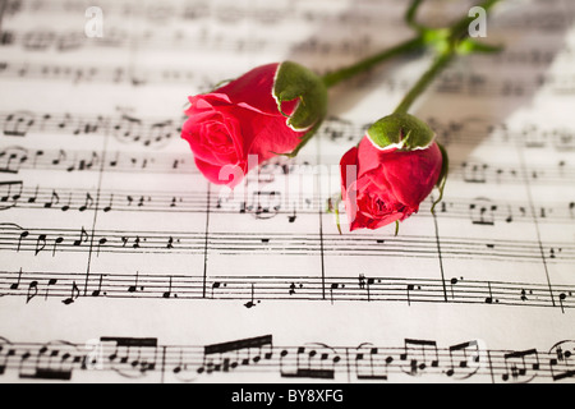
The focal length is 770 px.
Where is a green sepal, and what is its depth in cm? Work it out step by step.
Position in the image: (442, 175)
Edge pixels: (433, 212), (445, 148)
Span in pixels = √((445 − 433)² + (212 − 148)²) = 65 px
Physical span ≈ 1.6 cm
Depth = focal length × physical span ÷ span in pixels = 770 × 1.6 ÷ 65 = 19.0 cm
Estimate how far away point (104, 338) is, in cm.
18.7
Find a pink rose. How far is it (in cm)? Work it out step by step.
Position in the image: (247, 122)
Edge pixels: (194, 159), (312, 76)
Span in pixels = √((312 − 194)² + (159 − 76)²) = 144 px
Physical span ≈ 3.5 cm
Depth = focal length × physical span ÷ span in pixels = 770 × 3.5 ÷ 144 = 18.7 cm
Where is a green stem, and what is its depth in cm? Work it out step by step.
Position in the image: (372, 61)
Edge pixels: (323, 82), (422, 40)
Span in pixels = √((422 − 323)² + (82 − 40)²) = 108 px
Physical span ≈ 3.1 cm
Depth = focal length × physical span ÷ span in pixels = 770 × 3.1 ÷ 108 = 22.1 cm
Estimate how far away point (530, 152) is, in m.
0.219
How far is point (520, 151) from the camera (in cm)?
21.9
